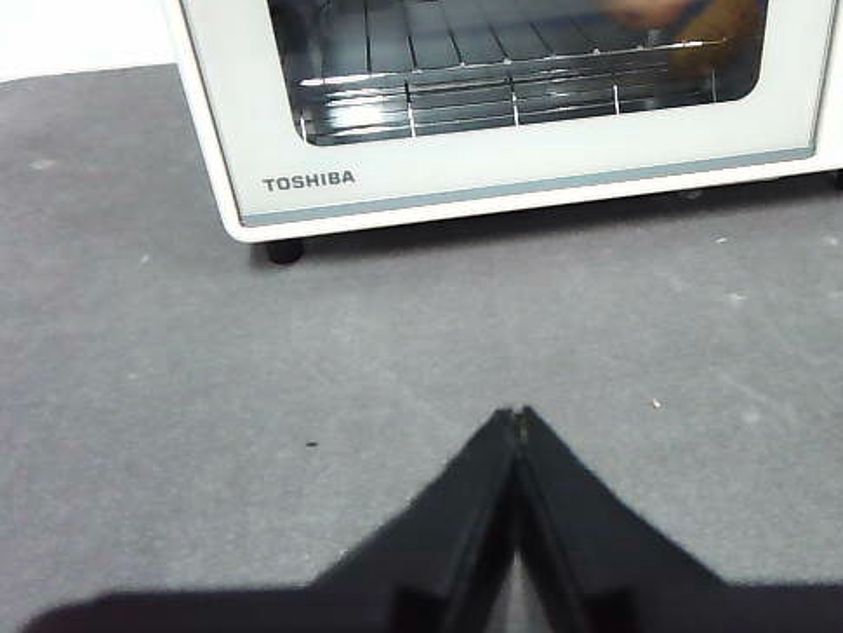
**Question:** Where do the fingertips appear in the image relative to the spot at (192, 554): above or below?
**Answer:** above

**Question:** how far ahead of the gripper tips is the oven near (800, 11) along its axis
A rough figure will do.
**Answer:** 28 cm

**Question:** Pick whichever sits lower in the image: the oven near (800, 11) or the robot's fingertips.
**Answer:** the robot's fingertips

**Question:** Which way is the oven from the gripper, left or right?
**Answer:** right

